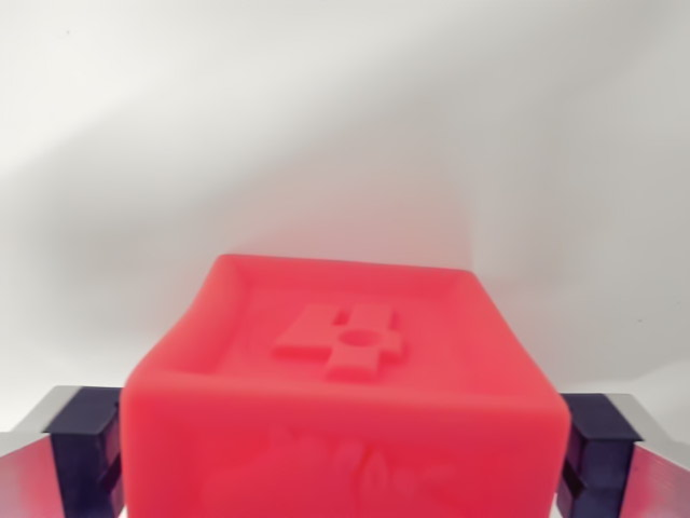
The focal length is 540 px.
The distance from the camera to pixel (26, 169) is 10.6 cm.
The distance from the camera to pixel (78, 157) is 10.6 cm.
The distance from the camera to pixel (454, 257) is 11.2 cm.
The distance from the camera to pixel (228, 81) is 10.2 cm.
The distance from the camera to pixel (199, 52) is 10.0 cm.
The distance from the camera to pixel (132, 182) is 10.7 cm.
